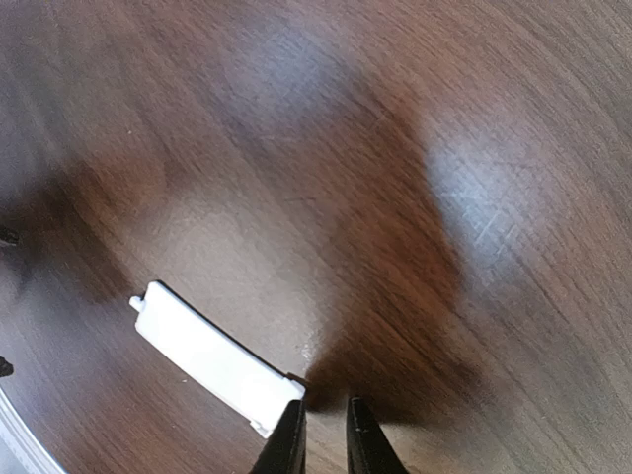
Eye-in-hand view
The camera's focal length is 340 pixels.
1. Let me know whether pixel (506, 82) is farther from the camera than 6in.
(a) No
(b) Yes
a
2. Pixel (112, 230) is less than 6in from camera, true?
(a) Yes
(b) No
a
3. State how much farther from the camera pixel (45, 248) is than pixel (112, 112).
(a) 0.8in
(b) 3.3in
(c) 1.6in
(d) 0.4in
a
4. Where along the depth axis is pixel (523, 38), counting from the camera?
(a) 1.5in
(b) 2.6in
b
5. Estimate the distance from the camera to pixel (457, 223).
(a) 1.5in
(b) 6.1in
(c) 0.8in
(d) 3.1in
d
6. Please determine how far apart pixel (506, 82) and pixel (45, 248) are.
(a) 2.3in
(b) 4.1in
(c) 1.3in
(d) 7.3in
d
7. camera to pixel (482, 317) distance pls
(a) 6.3in
(b) 3.2in
b
8. dist pixel (112, 112) to pixel (112, 230)?
(a) 1.7in
(b) 3.2in
a
